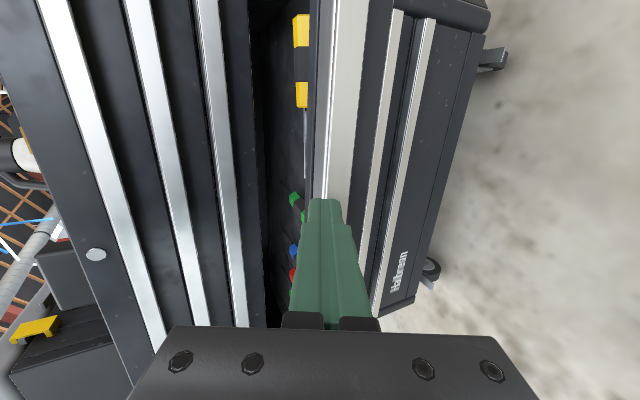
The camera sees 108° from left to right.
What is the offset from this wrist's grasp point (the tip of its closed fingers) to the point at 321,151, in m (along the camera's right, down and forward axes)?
(-0.002, -0.045, 0.018)

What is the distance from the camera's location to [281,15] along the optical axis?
0.384m

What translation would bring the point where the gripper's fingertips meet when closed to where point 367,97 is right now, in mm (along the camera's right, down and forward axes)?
(38, -95, 35)

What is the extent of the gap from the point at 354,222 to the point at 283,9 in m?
0.361

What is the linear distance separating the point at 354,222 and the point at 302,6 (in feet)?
0.962

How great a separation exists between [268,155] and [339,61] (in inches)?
17.73

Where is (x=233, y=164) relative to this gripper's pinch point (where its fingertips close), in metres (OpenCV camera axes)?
(-0.137, -0.061, 0.195)

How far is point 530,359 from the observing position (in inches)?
25.97

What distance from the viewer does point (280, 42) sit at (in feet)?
1.326

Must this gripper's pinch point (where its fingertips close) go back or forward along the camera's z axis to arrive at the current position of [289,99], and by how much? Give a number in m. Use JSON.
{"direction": "forward", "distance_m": 0.232}

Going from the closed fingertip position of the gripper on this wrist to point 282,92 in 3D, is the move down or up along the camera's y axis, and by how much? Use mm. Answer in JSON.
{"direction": "up", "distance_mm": 202}

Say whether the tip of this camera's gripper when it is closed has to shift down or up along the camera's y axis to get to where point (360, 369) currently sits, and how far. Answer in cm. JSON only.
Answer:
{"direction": "down", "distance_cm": 3.0}

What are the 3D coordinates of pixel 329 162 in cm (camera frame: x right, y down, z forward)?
(0.7, -2.9, 18.3)

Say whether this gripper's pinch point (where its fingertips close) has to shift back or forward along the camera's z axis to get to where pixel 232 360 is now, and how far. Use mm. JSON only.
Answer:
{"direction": "back", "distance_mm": 117}

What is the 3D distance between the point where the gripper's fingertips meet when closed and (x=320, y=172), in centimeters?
3.8

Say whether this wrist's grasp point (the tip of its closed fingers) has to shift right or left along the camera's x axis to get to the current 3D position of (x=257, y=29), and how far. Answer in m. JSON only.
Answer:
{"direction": "left", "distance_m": 0.135}

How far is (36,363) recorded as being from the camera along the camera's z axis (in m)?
0.403

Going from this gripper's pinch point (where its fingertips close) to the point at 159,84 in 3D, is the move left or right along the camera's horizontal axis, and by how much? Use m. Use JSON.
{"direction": "left", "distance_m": 0.201}

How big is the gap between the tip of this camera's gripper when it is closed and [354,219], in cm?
9.0

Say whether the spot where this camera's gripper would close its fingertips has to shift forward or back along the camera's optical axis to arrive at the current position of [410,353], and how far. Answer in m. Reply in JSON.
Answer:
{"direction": "back", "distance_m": 0.114}
